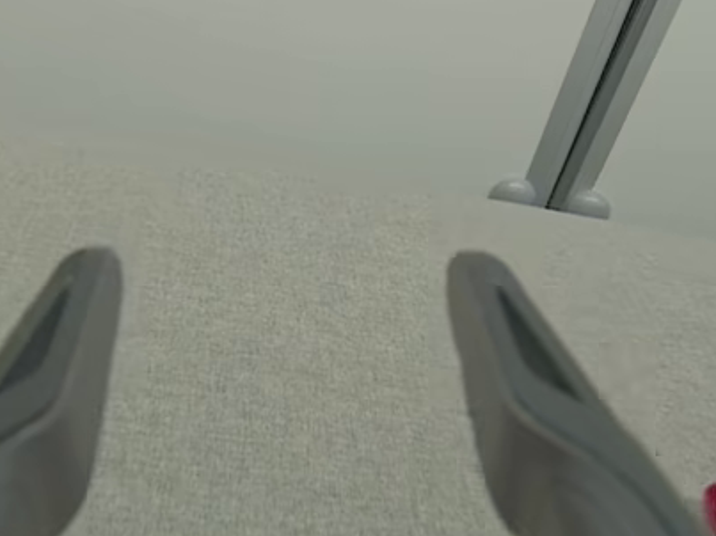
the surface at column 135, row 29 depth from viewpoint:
67.4 centimetres
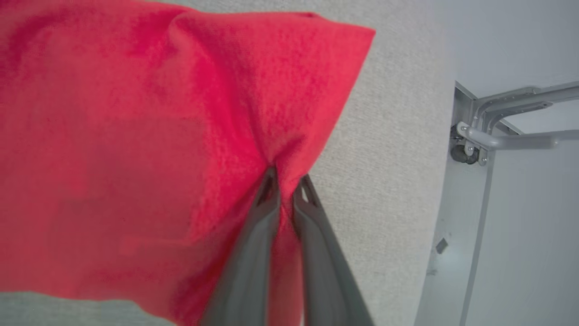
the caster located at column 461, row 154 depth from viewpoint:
78.5 centimetres
